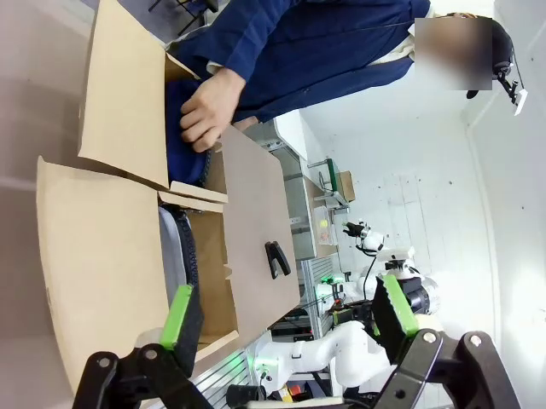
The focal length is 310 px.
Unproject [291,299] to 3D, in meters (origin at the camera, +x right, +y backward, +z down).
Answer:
(0.067, -1.100, 0.332)

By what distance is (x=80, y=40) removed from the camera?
1.180 feet

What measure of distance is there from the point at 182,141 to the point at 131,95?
0.556 feet

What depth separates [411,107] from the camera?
9.759 ft

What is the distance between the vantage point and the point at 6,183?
0.818 ft

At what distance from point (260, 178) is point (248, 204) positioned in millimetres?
154

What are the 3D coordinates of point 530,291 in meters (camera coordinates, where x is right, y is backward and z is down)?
(2.254, -1.966, 0.727)

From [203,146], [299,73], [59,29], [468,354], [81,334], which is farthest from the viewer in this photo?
[299,73]

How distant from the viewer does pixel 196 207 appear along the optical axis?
46.8 cm

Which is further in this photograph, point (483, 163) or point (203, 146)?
point (483, 163)

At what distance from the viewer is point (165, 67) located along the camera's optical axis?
1.597 ft

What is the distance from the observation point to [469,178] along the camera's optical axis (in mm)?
2895

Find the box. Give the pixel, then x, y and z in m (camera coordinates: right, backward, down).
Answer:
(102, 273), at (-0.162, -0.260, 0.062)

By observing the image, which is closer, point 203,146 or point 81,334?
point 81,334

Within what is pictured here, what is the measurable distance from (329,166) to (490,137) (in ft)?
6.098

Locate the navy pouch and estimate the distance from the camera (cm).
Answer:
[177,131], 50.0 cm

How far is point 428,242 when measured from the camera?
299.9cm

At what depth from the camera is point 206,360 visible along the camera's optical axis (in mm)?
553

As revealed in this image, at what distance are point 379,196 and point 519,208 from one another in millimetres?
1533

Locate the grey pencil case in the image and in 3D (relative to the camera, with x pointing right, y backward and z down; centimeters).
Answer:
[168,256], at (-14.1, -39.9, 6.3)

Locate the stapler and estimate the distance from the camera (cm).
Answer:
(275,257), 98.1 cm
